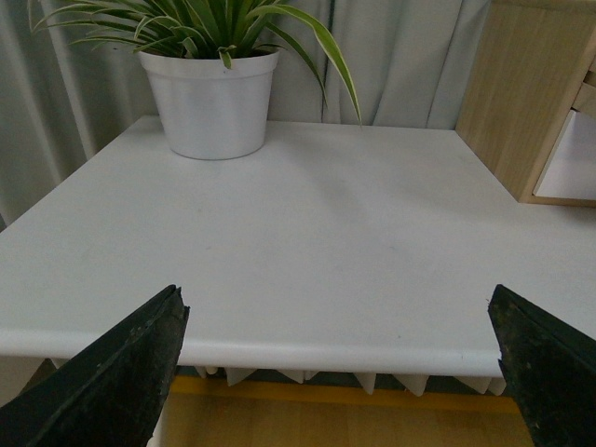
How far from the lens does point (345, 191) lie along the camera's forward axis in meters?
0.467

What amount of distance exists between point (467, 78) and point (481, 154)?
144 millimetres

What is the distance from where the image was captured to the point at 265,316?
28.9 cm

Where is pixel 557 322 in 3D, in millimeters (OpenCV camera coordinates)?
(57, 21, 81)

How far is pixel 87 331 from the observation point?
27.0 cm

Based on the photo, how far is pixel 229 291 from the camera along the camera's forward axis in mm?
310

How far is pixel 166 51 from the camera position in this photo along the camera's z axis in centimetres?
43.9

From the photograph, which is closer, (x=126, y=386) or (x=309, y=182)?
(x=126, y=386)

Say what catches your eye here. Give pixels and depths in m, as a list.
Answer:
- cabinet [521,102]: 0.459 m

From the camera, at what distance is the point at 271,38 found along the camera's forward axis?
56.4cm

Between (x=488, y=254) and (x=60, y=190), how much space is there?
0.483 m

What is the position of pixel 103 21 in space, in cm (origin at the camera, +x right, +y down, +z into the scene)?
(-23.5, -25.0, 44.5)

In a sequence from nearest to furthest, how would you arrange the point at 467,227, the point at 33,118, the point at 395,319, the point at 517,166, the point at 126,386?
the point at 126,386 < the point at 395,319 < the point at 467,227 < the point at 517,166 < the point at 33,118

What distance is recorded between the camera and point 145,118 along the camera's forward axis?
64.7 cm

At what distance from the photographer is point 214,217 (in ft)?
1.326

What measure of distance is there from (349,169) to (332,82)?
184 mm

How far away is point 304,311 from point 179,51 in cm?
34.1

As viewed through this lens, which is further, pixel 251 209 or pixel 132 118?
pixel 132 118
